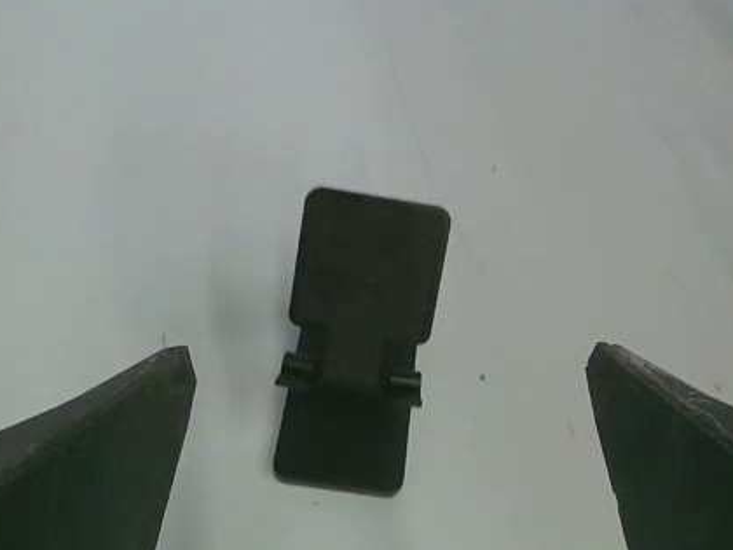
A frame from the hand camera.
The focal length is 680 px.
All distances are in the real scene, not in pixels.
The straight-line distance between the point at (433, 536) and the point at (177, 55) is 16.3 inches.
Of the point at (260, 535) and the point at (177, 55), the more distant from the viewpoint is the point at (177, 55).
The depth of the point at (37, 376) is 15.3 inches.
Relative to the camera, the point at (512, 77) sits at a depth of 22.4 inches.
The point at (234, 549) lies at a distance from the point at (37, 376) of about 5.9 inches.
